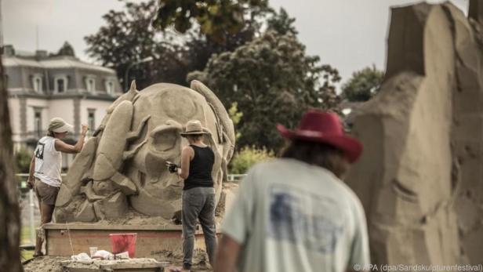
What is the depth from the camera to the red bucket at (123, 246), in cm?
1537.5
